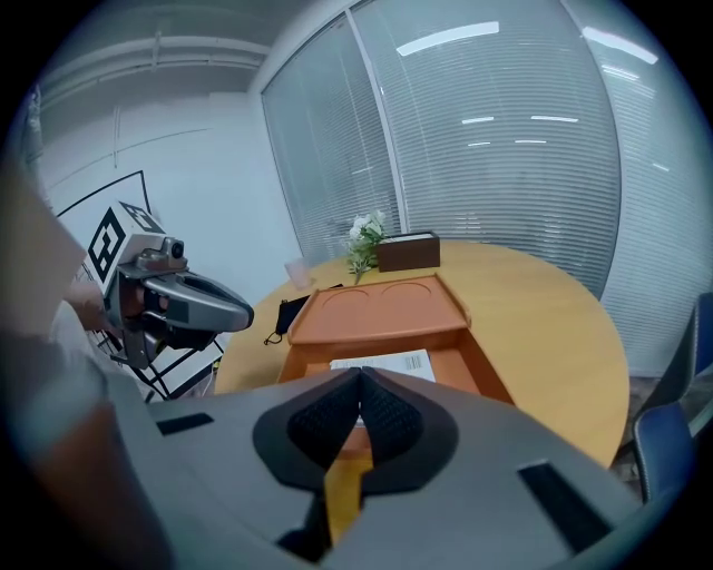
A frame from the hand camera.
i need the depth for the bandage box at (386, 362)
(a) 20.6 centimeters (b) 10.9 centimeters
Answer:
(a)
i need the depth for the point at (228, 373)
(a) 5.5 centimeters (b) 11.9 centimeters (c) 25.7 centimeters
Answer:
(c)
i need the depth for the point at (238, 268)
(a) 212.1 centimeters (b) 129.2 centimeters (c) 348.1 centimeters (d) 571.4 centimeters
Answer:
(b)
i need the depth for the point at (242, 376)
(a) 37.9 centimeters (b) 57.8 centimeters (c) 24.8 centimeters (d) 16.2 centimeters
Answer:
(c)
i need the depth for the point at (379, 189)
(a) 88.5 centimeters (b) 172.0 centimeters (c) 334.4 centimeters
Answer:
(a)
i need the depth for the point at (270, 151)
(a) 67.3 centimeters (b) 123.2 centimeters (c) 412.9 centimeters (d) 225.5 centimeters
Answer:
(b)
